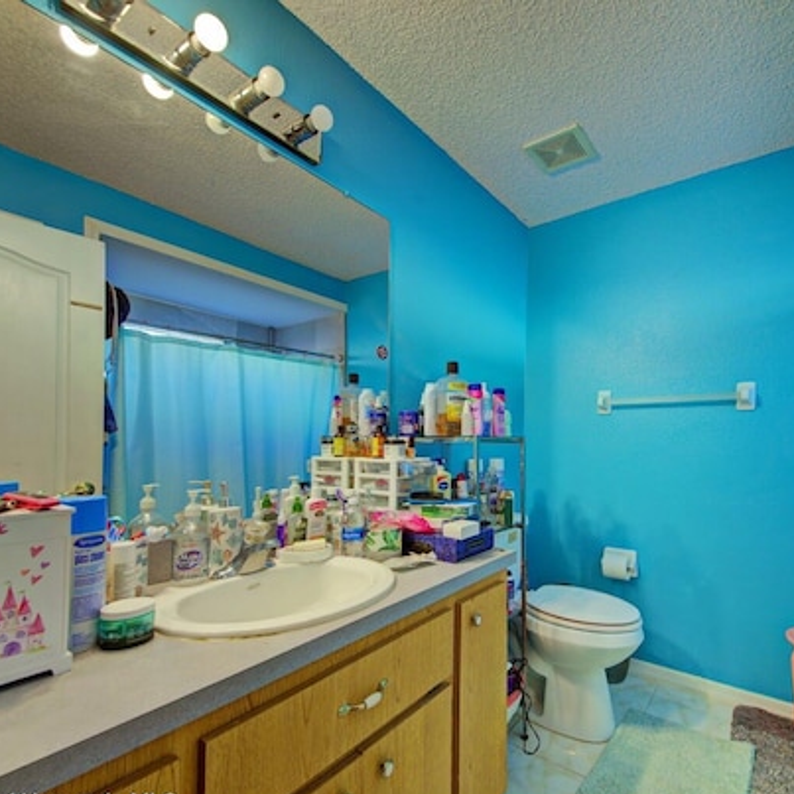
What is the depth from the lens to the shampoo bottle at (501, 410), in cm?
171.7
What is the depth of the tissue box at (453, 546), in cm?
118.8
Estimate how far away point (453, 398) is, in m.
1.56
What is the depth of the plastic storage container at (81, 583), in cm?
67.0
